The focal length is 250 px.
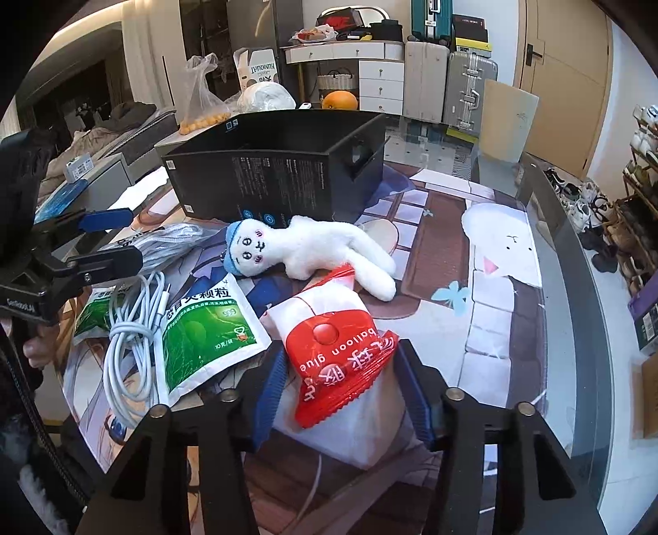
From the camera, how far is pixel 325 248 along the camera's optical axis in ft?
0.47

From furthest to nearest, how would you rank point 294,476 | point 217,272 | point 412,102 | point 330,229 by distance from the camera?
point 412,102 > point 217,272 > point 330,229 > point 294,476

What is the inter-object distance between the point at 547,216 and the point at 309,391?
0.31 metres

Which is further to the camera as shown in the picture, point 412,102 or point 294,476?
point 412,102

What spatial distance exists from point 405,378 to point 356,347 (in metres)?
0.03

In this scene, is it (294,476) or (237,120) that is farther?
(237,120)

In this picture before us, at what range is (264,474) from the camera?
9.1 cm

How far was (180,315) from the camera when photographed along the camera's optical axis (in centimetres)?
12.5

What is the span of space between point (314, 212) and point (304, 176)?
0.083ft

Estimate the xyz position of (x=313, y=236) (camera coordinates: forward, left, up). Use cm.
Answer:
(14.5, 1.6, 2.9)

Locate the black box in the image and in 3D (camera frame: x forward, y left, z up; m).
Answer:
(280,177), at (0.143, 0.038, 0.067)

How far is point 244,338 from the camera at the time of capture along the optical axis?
121 millimetres

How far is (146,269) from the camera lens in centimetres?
14.3

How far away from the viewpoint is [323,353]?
106 millimetres

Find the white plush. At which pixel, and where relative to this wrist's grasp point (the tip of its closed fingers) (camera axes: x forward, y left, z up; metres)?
[313,251], offset (0.015, 0.017, 0.056)

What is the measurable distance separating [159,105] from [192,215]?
377.8 centimetres

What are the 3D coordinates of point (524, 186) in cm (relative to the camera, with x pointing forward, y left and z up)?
(25.7, -24.8, 13.5)

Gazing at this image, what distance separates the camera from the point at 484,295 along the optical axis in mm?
150

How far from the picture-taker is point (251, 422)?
6.6 centimetres

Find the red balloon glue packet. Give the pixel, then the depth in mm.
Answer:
(337, 362), 103 mm
